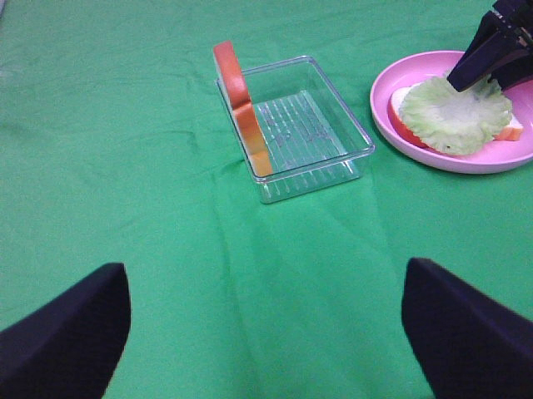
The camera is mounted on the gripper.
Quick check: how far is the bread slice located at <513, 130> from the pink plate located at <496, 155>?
3.7 cm.
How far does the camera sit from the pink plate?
46.6 cm.
